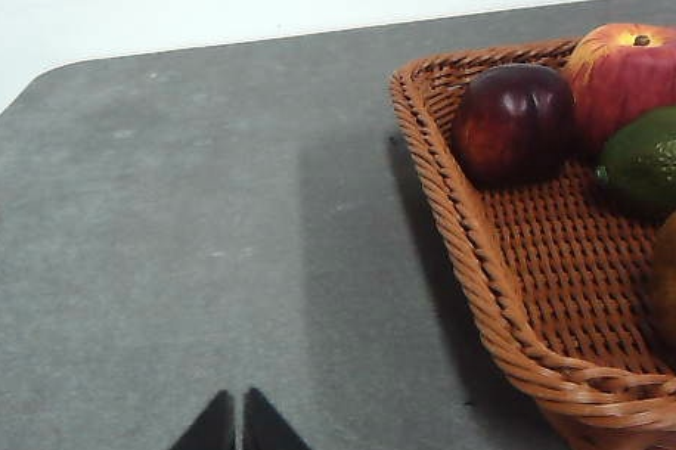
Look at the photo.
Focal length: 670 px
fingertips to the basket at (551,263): 237 mm.
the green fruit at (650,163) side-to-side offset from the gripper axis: Right: 184 mm.
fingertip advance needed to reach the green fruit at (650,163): 194 mm.
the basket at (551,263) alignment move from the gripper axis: Right: 143 mm and down: 44 mm.
